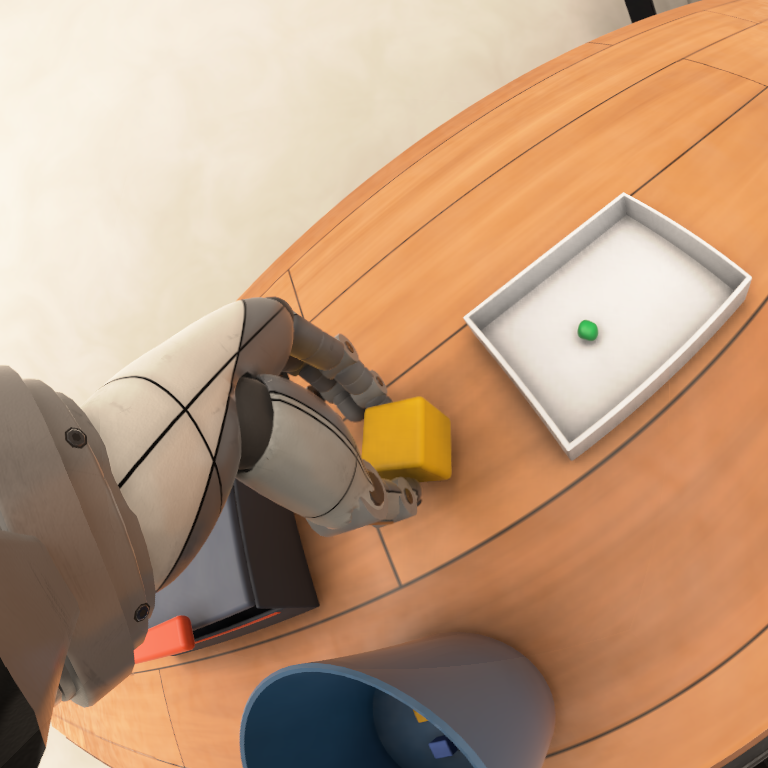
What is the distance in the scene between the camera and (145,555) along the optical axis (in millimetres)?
47

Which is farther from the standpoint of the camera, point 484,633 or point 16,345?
point 16,345

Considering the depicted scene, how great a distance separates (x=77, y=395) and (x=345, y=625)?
230.1 centimetres

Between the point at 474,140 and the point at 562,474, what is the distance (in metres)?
0.346

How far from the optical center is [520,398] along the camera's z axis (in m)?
0.187

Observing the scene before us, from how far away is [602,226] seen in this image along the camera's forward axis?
186 millimetres

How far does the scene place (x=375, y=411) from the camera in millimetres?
177

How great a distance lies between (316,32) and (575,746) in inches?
69.77

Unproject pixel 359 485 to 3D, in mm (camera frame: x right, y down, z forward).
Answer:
(-7, 31, 107)

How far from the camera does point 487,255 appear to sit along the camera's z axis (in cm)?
24.2

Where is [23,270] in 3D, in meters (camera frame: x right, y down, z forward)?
(-1.693, -0.533, 1.041)

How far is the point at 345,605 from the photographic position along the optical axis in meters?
0.189

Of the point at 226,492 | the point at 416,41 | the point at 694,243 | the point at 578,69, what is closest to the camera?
the point at 226,492

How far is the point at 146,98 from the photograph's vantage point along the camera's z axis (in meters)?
0.866

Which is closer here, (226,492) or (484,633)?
(226,492)

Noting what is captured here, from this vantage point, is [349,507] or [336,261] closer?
[349,507]

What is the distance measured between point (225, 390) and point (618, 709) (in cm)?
19.8

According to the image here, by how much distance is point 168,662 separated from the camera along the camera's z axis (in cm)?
25.0

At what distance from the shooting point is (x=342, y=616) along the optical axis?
0.186 m

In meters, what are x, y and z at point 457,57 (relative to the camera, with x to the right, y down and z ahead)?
(0.328, -1.455, 1.133)

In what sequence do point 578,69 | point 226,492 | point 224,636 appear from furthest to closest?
point 578,69
point 224,636
point 226,492

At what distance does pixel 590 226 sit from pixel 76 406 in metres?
0.248

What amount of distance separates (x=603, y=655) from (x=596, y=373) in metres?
0.138
